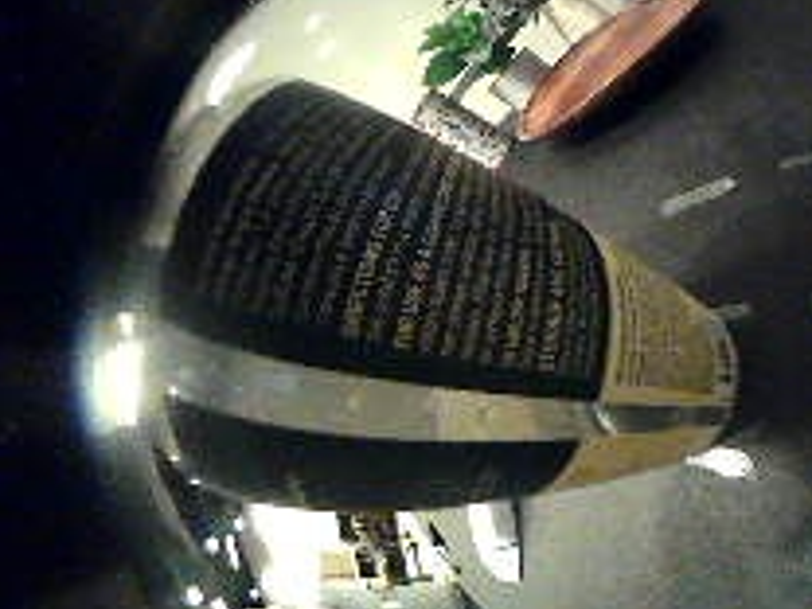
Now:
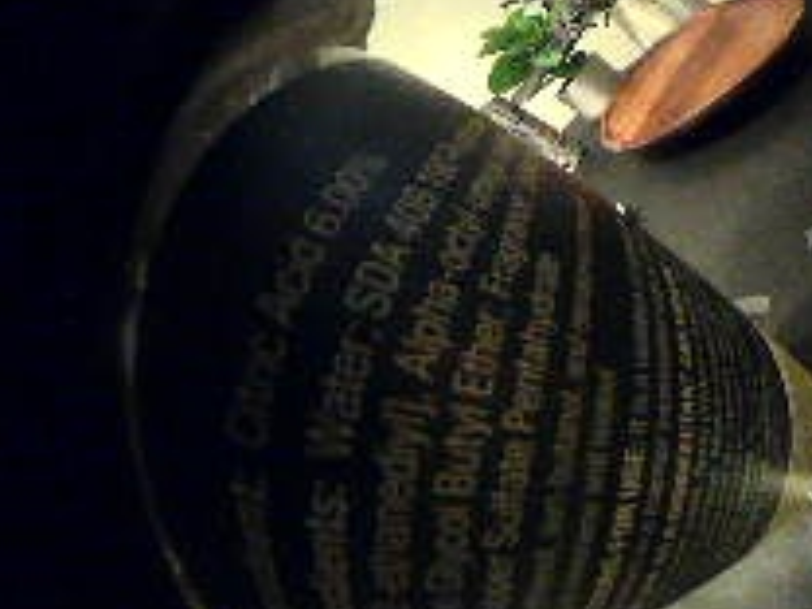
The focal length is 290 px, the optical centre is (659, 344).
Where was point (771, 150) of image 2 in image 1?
[659, 128]
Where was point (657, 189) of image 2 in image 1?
[567, 171]
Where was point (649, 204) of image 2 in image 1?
[559, 186]
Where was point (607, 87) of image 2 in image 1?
[534, 80]
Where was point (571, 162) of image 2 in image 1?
[501, 150]
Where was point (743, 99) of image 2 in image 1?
[648, 85]
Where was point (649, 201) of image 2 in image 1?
[559, 182]
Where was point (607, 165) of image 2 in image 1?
[528, 153]
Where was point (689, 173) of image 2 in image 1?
[592, 156]
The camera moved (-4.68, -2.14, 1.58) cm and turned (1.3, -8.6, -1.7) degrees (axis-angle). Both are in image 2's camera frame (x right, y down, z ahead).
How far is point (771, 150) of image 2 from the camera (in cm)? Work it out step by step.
Match in image 1: (659, 128)
Lens distortion: too large to triangulate
Depth ≈ 18.0 cm
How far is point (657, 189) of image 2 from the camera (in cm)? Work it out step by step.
Match in image 1: (567, 171)
Lens distortion: too large to triangulate
Depth ≈ 25.8 cm
